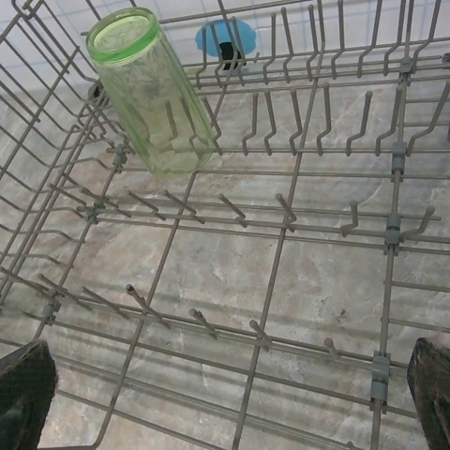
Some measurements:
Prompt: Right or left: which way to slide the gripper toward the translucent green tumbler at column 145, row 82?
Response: From what I can see, left.

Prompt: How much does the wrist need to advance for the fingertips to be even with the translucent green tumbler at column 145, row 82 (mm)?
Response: 239 millimetres ahead.

